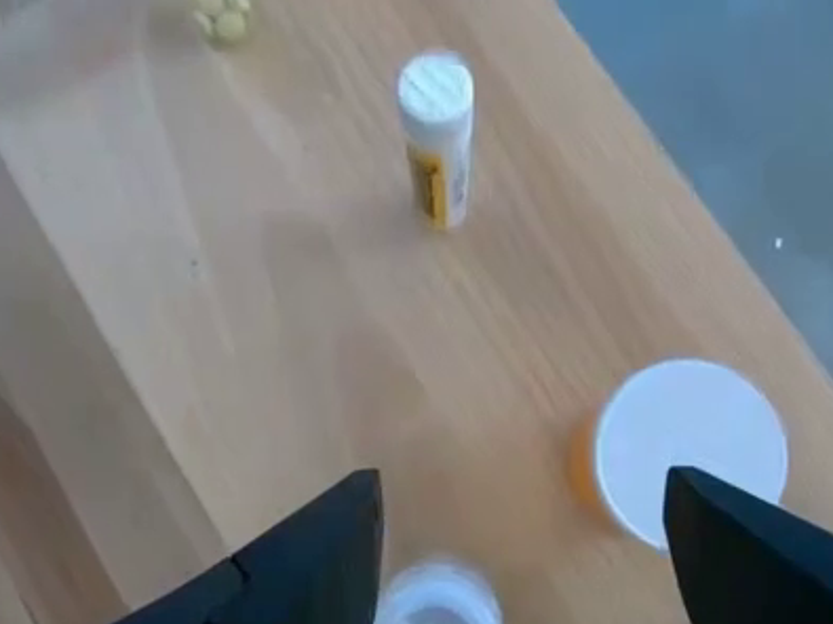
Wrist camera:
Question: Which horizontal way, in image terms, does the white cap seen at x=690, y=418 need to be moved to align with the gripper?
A. left
B. right
Answer: A

Question: If the white cap seen at x=690, y=418 stays put, which way does the bottle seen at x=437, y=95 go to reach it, right or left?
A. left
B. right
Answer: B

Question: In image coordinates, must the bottle move up or down to reach the white cap seen at x=690, y=418?
A. up
B. down
Answer: B

